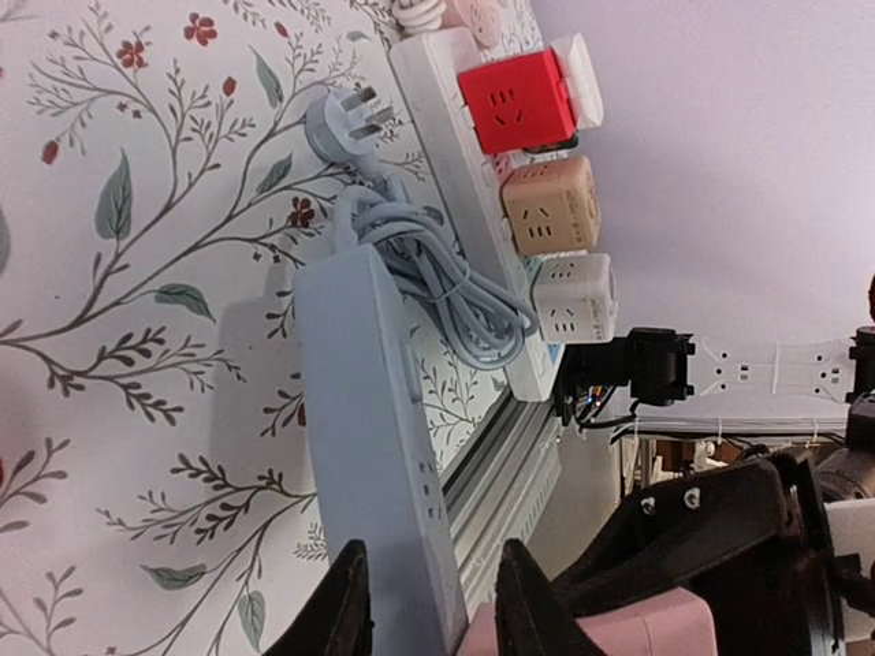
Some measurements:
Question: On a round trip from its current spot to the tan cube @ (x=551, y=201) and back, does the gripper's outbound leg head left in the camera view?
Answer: no

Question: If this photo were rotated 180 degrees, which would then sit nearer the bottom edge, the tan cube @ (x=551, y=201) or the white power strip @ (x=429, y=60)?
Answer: the white power strip

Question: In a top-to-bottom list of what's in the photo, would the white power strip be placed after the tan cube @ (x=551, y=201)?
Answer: no

